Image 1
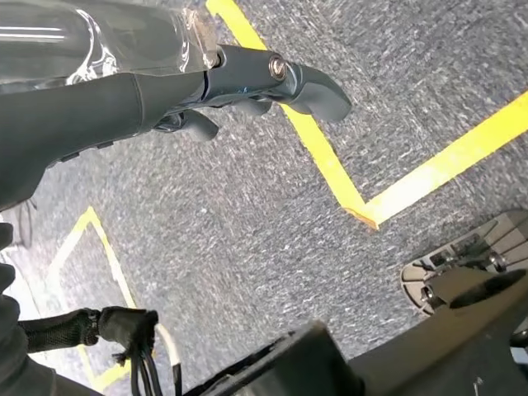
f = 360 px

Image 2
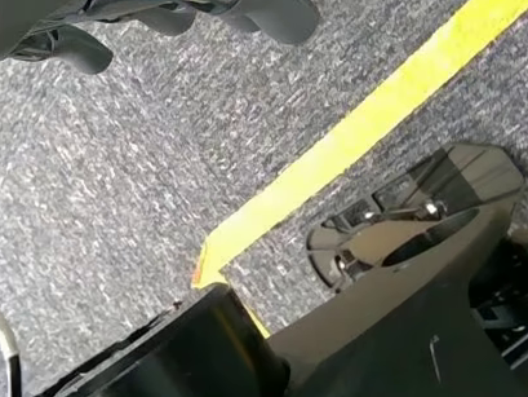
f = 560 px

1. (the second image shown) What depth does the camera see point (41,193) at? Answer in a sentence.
It's roughly 0.757 metres from the lens.
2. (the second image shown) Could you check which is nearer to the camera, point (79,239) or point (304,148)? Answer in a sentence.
Point (304,148) is closest.
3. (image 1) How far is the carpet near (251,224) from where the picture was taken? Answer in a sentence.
It's 0.742 metres away.
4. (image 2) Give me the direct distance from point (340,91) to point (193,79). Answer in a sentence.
I'd say 0.172 metres.
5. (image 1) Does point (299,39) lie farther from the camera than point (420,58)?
Yes.
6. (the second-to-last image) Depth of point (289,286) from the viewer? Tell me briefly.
Depth: 0.701 metres.
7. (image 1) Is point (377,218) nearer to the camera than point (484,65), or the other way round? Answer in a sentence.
It looks like point (484,65) is nearer.
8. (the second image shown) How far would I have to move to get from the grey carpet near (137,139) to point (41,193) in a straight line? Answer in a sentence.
It's about 0.183 metres.
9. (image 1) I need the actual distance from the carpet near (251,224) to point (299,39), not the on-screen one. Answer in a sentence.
The distance is about 0.367 metres.
